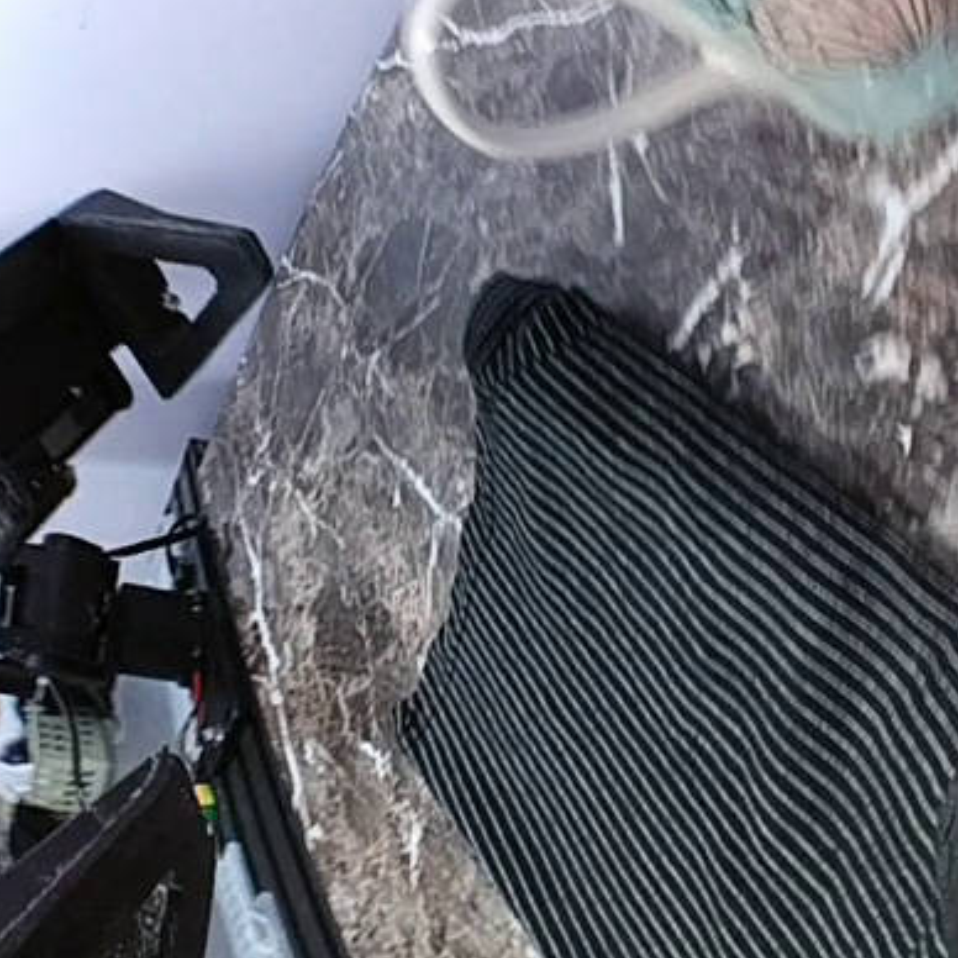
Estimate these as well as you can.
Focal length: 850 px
[request] What lateral direction should the gripper take to retreat from the striped cloth at 695,719?
[reply] left
[request] Moving forward 7 cm, would the gripper's fingertips stop short of the striped cloth at 695,719? Write 1 for yes and 0 for no.
[reply] 1
